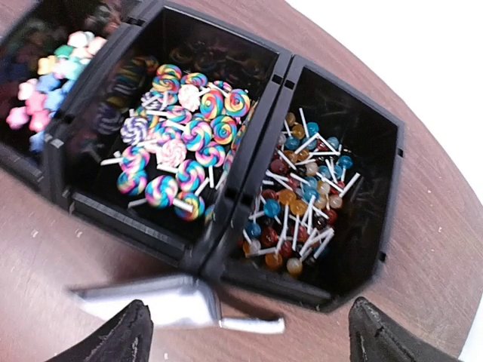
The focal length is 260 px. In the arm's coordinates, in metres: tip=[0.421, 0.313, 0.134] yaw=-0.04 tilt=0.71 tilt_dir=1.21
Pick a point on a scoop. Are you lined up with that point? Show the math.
Scoop: pixel (179, 301)
Going straight down, the gripper lands at: (218, 284)
Gap right in the image ≈ -0.028 m
Gap up in the image ≈ -0.009 m
Image right, in the arm's axes = (cos(yaw), sin(yaw)) = (cos(-0.04), sin(-0.04)) = (0.999, -0.040)
Image up, in the arm's axes = (-sin(yaw), cos(yaw)) = (0.040, 0.999)
Move = gap right × image right + gap up × image up = -0.028 × (0.999, -0.040) + (-0.009) × (0.040, 0.999) = (-0.028, -0.008) m
Target = tip + move = (0.421, 0.313) + (-0.028, -0.008) = (0.393, 0.305) m
Distance to move = √((-0.028)² + (-0.008)²) = 0.029 m
Lined up (within 0.02 m)? 0.029 ≥ 0.02, so no
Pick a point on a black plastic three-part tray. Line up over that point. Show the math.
Black plastic three-part tray: pixel (284, 83)
Going straight down, the gripper lands at: (218, 284)
Gap right in the image ≈ 0.038 m
Gap up in the image ≈ 0.139 m
Image right, in the arm's axes = (cos(yaw), sin(yaw)) = (cos(-0.04), sin(-0.04)) = (0.999, -0.040)
Image up, in the arm's axes = (-sin(yaw), cos(yaw)) = (0.040, 0.999)
Move = gap right × image right + gap up × image up = 0.038 × (0.999, -0.040) + 0.139 × (0.040, 0.999) = (0.044, 0.137) m
Target = tip + move = (0.421, 0.313) + (0.044, 0.137) = (0.465, 0.450) m
Distance to move = √(0.044² + 0.137²) = 0.144 m
Already lined up (within 0.02 m)? 0.144 ≥ 0.02, so no
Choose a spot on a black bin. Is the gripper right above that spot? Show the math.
Black bin: pixel (183, 38)
Going straight down, the gripper lands at: (218, 284)
Gap right in the image ≈ -0.037 m
Gap up in the image ≈ 0.196 m
Image right, in the arm's axes = (cos(yaw), sin(yaw)) = (cos(-0.04), sin(-0.04)) = (0.999, -0.040)
Image up, in the arm's axes = (-sin(yaw), cos(yaw)) = (0.040, 0.999)
Move = gap right × image right + gap up × image up = -0.037 × (0.999, -0.040) + 0.196 × (0.040, 0.999) = (-0.029, 0.197) m
Target = tip + move = (0.421, 0.313) + (-0.029, 0.197) = (0.392, 0.510) m
Distance to move = √((-0.029)² + 0.197²) = 0.199 m
Lined up (within 0.02 m)? 0.199 ≥ 0.02, so no
